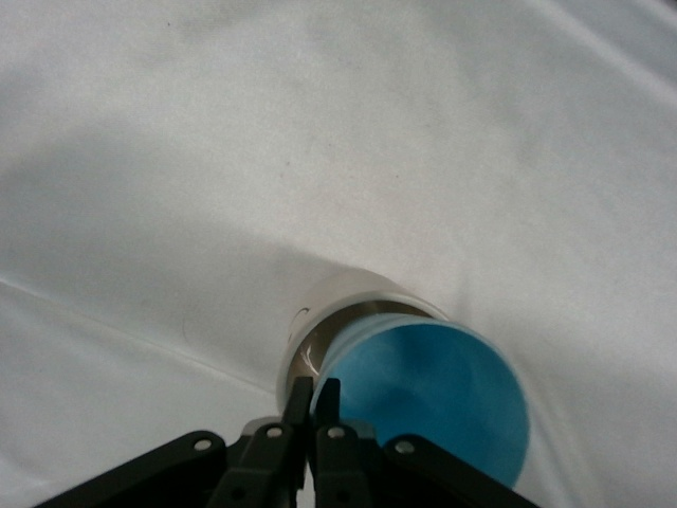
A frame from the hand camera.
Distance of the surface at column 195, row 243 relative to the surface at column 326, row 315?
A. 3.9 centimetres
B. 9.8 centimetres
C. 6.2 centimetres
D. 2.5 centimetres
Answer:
B. 9.8 centimetres
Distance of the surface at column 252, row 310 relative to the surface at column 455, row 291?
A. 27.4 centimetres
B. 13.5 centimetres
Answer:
B. 13.5 centimetres
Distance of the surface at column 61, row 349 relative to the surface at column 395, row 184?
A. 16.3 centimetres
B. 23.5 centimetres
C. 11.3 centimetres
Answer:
B. 23.5 centimetres
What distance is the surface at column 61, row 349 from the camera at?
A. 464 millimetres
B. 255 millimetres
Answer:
B. 255 millimetres
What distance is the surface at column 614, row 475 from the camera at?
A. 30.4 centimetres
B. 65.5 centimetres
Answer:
A. 30.4 centimetres
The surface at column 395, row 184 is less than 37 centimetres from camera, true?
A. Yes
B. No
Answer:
A. Yes
